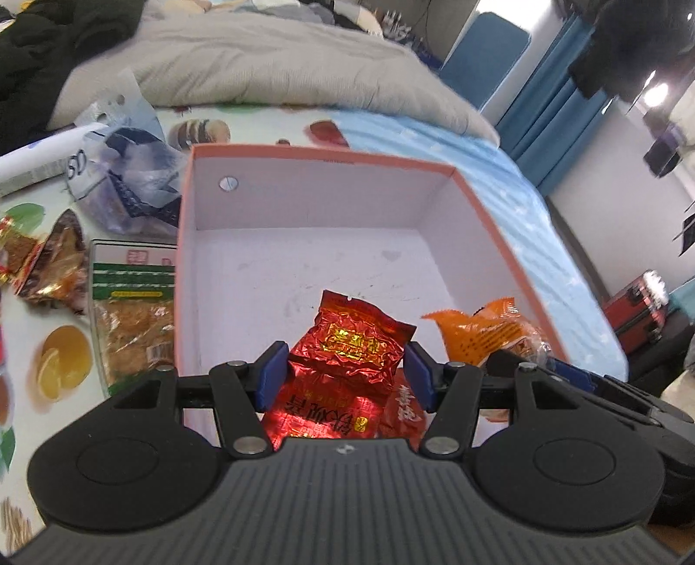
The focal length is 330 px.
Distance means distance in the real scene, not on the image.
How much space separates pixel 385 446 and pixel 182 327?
0.15 metres

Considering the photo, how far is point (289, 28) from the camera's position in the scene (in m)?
0.67

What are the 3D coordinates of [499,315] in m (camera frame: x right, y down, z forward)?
(0.091, 0.025, 0.177)

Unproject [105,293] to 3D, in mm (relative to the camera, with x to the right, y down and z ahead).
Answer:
(-211, 18, 227)

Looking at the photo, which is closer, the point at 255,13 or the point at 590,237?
the point at 255,13

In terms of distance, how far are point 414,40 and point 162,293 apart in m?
1.84

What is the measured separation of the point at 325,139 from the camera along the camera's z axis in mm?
506

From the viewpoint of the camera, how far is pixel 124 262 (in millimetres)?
241

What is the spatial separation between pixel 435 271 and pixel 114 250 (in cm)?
36.5

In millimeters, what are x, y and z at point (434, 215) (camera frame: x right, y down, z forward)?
(114, -75, 408)

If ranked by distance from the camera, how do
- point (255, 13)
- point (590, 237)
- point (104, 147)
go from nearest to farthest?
point (104, 147)
point (255, 13)
point (590, 237)

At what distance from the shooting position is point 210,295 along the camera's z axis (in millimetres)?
296

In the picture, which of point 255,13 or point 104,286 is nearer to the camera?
point 104,286

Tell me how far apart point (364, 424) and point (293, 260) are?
244 mm

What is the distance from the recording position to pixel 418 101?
24.03 inches

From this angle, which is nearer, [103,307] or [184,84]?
[103,307]

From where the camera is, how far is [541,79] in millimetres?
1538

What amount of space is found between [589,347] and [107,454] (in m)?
0.62

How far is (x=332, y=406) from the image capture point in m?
0.13

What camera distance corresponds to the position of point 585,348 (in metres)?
0.43

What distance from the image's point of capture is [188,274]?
22.5 centimetres

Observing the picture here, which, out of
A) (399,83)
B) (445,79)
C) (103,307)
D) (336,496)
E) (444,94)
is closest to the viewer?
(336,496)

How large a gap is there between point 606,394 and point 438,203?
12.09 inches
